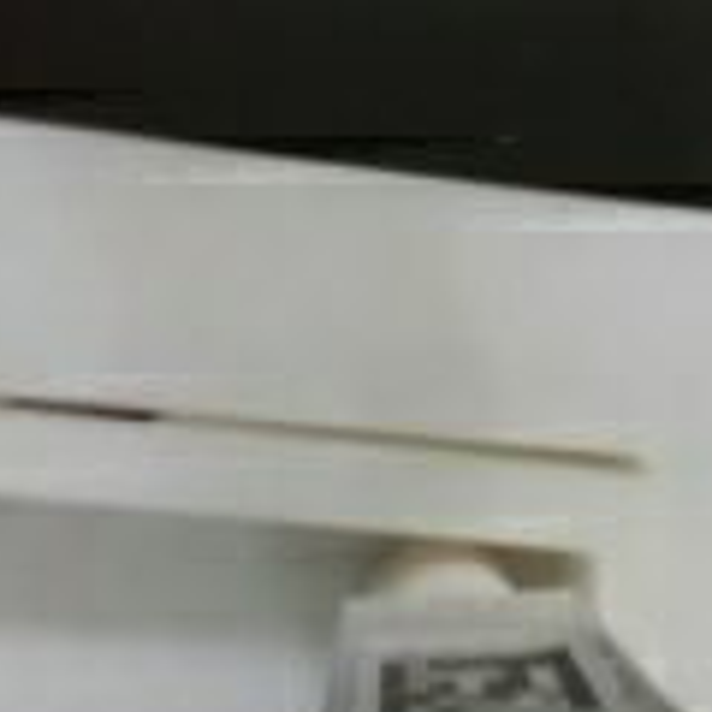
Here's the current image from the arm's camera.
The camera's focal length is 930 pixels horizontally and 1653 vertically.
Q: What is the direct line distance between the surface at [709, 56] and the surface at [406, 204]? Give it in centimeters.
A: 6.5 centimeters
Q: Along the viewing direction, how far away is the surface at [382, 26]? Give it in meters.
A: 0.160 meters
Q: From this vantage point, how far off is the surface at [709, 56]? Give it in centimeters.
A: 16.1 centimeters
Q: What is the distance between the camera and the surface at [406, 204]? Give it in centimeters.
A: 13.1 centimeters
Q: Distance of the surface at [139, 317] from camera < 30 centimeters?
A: yes
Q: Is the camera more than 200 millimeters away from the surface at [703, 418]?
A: no
